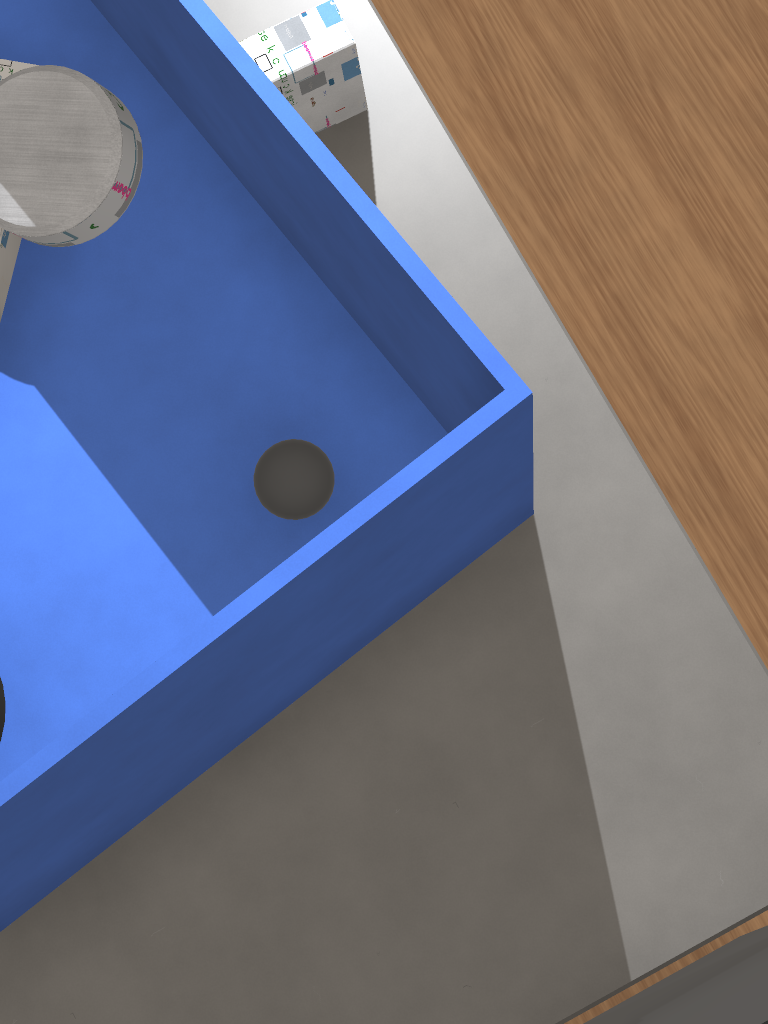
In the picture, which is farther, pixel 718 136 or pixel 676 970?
pixel 718 136

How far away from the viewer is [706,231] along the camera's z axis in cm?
208.7

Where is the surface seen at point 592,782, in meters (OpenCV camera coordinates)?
(0.101, 0.131, 1.069)

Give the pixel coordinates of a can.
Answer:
(64, 156)

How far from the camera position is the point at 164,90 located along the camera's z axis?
1.161 meters

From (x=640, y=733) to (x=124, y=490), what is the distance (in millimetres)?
284

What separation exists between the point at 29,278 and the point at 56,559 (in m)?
0.150

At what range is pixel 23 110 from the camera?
3.543ft

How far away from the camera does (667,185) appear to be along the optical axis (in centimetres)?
210.0

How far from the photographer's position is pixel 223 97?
1.007 metres

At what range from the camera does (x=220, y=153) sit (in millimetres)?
1140

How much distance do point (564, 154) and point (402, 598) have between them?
113.8 cm

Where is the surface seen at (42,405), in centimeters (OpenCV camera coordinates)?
(-17.4, -5.4, 112.7)

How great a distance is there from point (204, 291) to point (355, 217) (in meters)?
0.231

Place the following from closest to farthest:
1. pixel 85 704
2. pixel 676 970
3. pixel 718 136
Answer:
1. pixel 85 704
2. pixel 676 970
3. pixel 718 136

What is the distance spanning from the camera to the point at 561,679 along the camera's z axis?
108.1 centimetres

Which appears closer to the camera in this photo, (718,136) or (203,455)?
(203,455)

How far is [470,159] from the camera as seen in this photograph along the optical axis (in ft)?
6.953
